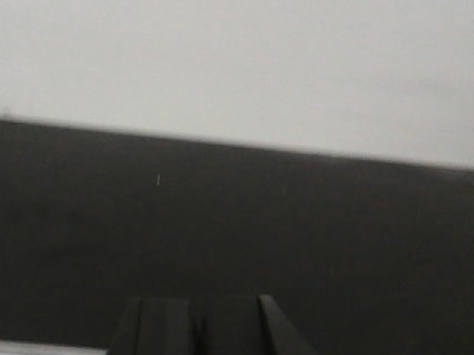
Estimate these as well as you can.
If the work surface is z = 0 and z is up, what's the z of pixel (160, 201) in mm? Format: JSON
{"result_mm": 0}
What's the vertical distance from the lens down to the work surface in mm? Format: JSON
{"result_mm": 366}
